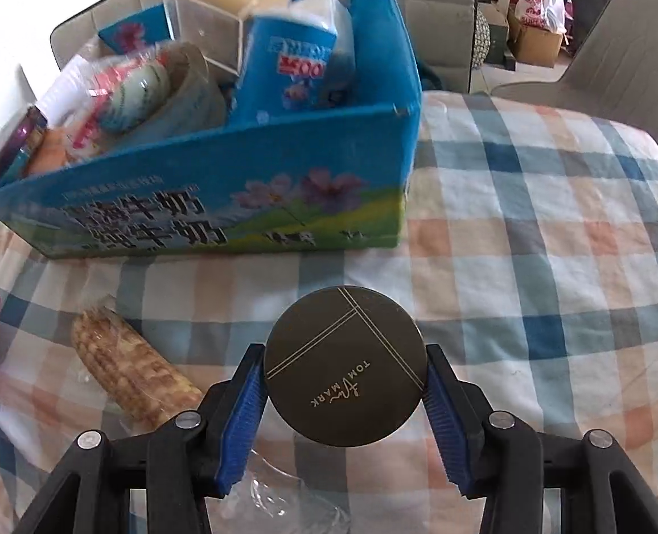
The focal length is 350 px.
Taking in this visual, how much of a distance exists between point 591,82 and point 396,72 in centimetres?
91.4

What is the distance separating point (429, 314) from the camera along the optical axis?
207 millimetres

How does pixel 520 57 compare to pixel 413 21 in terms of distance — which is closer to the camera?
pixel 413 21

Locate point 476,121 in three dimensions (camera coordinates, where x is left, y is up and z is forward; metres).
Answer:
(-0.127, 0.126, 0.268)

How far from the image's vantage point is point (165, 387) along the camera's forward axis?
0.175 metres

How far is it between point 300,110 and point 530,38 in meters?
1.839

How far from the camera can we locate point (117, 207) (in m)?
0.183

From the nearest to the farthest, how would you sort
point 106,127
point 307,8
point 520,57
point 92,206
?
1. point 106,127
2. point 92,206
3. point 307,8
4. point 520,57

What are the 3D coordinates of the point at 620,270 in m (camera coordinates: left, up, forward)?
(-0.219, -0.004, 0.198)

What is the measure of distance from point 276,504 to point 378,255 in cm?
16.7

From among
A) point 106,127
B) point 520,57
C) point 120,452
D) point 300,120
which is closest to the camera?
point 120,452

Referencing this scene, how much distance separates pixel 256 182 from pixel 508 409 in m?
0.184

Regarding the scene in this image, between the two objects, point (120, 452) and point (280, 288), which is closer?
point (120, 452)

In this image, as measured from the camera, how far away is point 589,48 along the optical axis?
0.593 m

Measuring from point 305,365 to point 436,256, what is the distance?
0.147 metres

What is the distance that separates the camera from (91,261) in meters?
0.253

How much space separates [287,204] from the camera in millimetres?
178

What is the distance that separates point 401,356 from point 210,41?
0.213 metres

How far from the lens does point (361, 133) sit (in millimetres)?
134

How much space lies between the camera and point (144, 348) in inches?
7.63

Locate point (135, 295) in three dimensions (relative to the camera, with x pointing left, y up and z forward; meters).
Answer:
(0.144, -0.021, 0.232)

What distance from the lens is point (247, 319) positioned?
0.705 ft

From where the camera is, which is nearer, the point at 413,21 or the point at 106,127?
the point at 106,127
